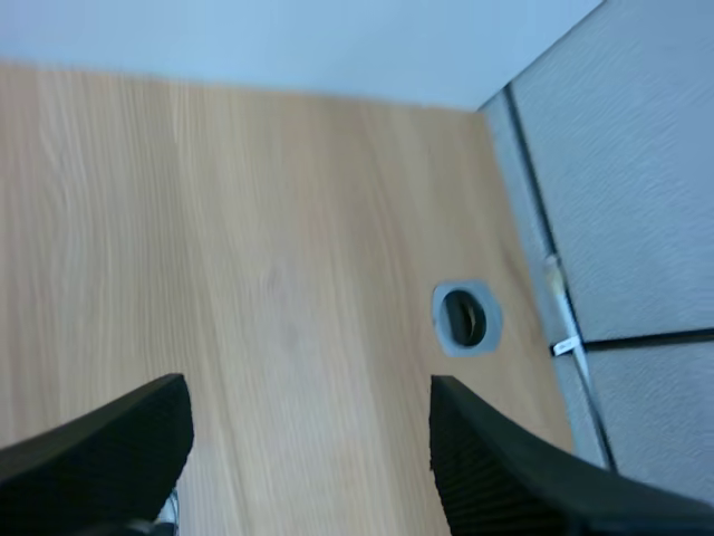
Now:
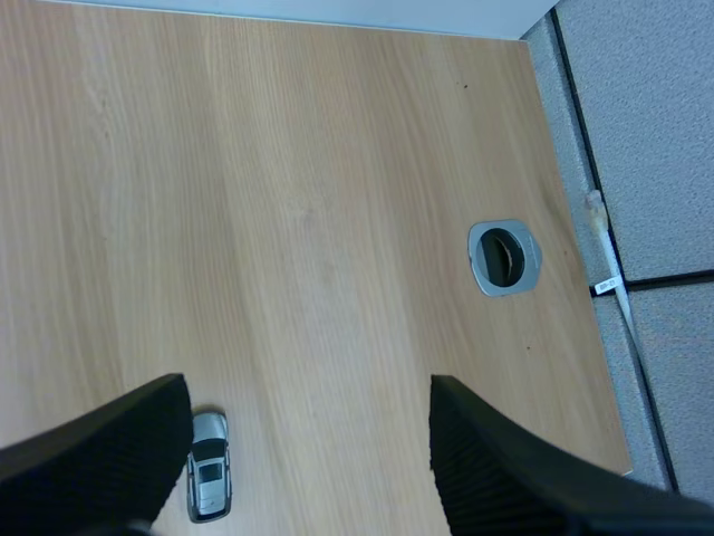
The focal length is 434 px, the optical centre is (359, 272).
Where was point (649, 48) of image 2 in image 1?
[594, 128]
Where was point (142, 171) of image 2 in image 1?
[99, 232]
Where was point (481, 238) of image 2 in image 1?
[444, 299]
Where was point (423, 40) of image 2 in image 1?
[388, 109]
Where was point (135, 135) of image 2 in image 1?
[95, 196]
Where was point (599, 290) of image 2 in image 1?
[558, 351]
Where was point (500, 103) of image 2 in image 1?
[461, 169]
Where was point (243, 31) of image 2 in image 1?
[212, 96]
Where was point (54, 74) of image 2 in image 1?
[11, 133]
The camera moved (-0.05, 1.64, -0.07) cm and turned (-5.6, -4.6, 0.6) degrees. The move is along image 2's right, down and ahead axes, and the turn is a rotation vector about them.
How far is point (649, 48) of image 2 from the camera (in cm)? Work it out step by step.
In image 1: (594, 128)
Lens distortion: small
With the camera's turn undone = (594, 128) rotated by (5.6, 4.6, -0.6) degrees = (650, 68)
Shift in y = 68 − 48 = 20 px
Pixels from centre = 68 − 272 = -204 px
Depth = (focal length × move down − pixels from centre × move ahead) / shift = (434 × 1.64 − (-204) × (-0.07)) / 20 = (711.76 − 14.28) / 20 = 697.48 / 20 = 34.9 cm
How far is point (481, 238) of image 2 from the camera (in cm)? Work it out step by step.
In image 1: (444, 299)
Lens distortion: small
With the camera's turn undone = (444, 299) rotated by (5.6, 4.6, -0.6) degrees = (481, 256)
Shift in y = 256 − 238 = 18 px
Pixels from centre = 256 − 272 = -16 px
Depth = (focal length × move down − pixels from centre × move ahead) / shift = (434 × 1.64 − (-16) × (-0.07)) / 18 = (711.76 − 1.12) / 18 = 710.64 / 18 = 39.5 cm
